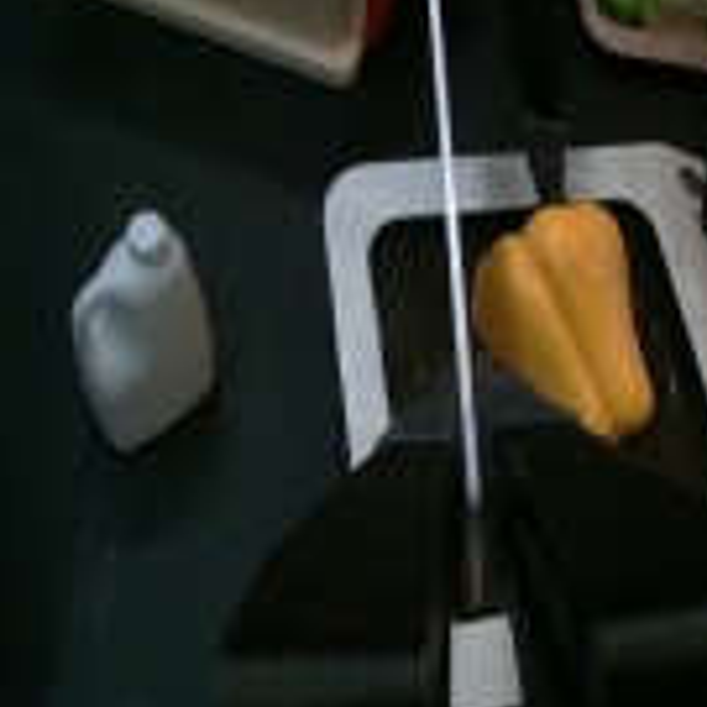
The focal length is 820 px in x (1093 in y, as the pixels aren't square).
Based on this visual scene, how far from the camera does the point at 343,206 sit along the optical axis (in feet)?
0.952

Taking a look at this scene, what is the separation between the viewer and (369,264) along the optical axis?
0.283m

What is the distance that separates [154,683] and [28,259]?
0.129 m

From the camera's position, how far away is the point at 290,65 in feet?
1.163

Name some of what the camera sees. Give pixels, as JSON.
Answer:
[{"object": "thin edge-on blade", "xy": [453, 180]}]

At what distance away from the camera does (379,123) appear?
347 millimetres

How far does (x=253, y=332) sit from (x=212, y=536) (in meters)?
0.059

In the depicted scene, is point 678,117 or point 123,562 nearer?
point 123,562

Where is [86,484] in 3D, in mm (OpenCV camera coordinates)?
(-85, 31, 280)

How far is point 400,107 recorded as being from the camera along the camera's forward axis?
0.351 metres

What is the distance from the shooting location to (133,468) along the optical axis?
0.928ft

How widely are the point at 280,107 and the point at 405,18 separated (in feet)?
0.232

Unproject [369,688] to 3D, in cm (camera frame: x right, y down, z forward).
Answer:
(0.2, 2.2, 7.3)

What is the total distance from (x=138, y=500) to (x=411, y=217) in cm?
11.5

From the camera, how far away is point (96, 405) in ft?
0.884

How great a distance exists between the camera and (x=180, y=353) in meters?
0.267
